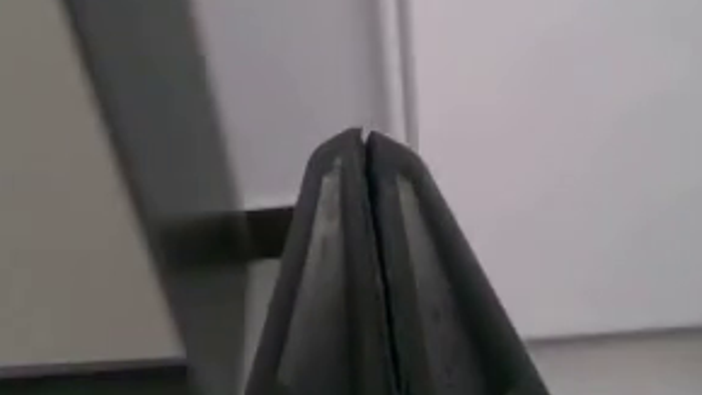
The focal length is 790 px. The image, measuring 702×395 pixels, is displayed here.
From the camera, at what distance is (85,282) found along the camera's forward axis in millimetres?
722

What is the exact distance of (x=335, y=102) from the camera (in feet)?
3.258

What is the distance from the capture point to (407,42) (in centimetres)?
57.7

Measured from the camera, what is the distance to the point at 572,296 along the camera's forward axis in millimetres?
745

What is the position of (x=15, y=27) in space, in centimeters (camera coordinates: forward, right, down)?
(56.4, -24.5, -12.4)

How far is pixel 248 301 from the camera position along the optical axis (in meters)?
1.047

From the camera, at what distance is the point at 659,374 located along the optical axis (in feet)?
2.831

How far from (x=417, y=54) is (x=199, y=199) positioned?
0.369 metres

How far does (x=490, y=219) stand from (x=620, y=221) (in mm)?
110

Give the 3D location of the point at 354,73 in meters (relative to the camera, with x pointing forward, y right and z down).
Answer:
(0.969, 0.003, -0.149)

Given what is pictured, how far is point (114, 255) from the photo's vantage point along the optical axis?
2.304ft

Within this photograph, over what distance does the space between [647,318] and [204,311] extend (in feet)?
1.437

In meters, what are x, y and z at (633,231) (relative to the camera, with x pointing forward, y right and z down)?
(0.695, 0.240, 0.029)

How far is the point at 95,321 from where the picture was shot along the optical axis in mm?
754

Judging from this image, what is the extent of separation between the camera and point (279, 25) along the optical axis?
927 millimetres

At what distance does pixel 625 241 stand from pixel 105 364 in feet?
1.675

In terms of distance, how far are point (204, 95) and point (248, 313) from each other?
292 mm

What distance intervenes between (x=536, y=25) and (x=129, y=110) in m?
0.331
